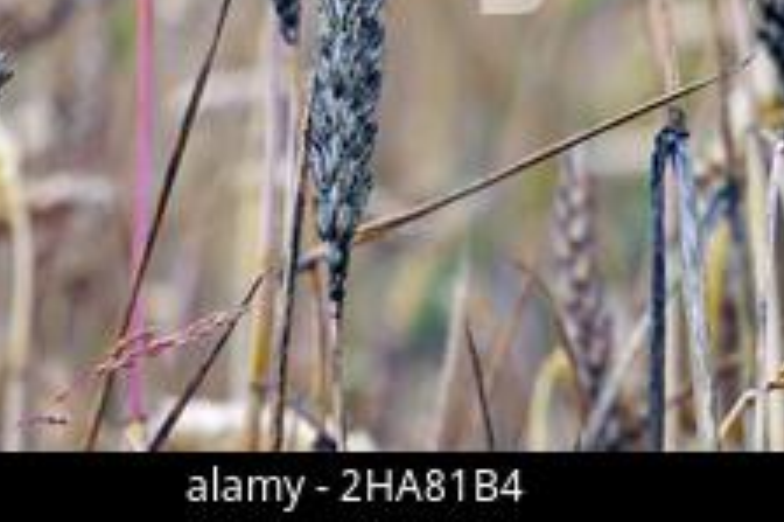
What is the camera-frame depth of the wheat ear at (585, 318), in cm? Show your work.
Edges: (564, 159), (602, 447)
Real size across the line of sight ≈ 6.3 cm
Size in pixels = sqrt((602 - 564)^2 + (447 - 159)^2) = 290 px
Focal length ≈ 5040 px
Depth = focal length * real size / size in pixels = 5040 * 6.3 / 290 = 109.5 cm
